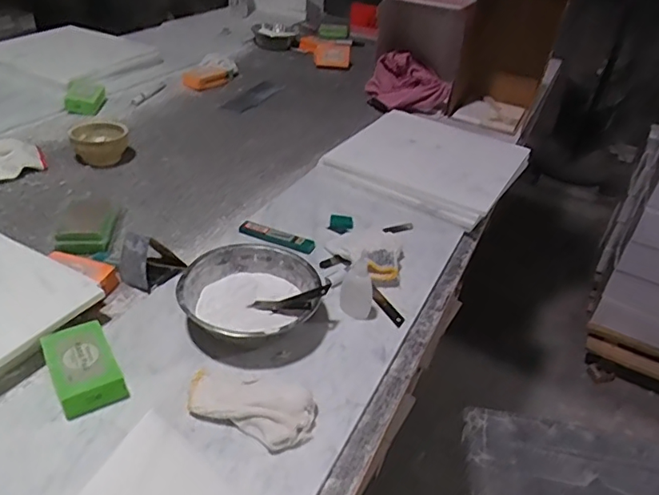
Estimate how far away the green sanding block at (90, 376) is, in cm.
54.7
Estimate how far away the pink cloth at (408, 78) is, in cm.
129.7
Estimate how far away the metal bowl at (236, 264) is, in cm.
63.7
